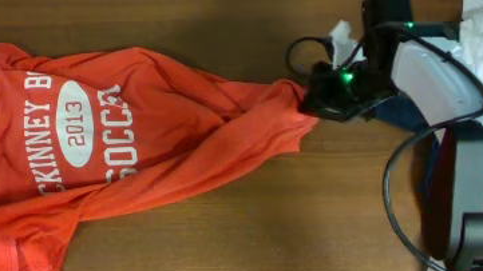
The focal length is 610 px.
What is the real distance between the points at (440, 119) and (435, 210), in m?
0.093
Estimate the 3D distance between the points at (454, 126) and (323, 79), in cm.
33.2
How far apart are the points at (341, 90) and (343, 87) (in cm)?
0.5
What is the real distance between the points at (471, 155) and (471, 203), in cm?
4.2
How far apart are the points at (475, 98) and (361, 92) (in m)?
0.243
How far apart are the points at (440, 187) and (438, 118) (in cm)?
8.7
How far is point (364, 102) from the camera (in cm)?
82.8
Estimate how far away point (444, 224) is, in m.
0.531
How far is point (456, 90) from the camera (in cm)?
58.5
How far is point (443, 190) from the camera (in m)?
0.533
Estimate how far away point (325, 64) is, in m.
0.858
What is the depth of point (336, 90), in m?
0.842
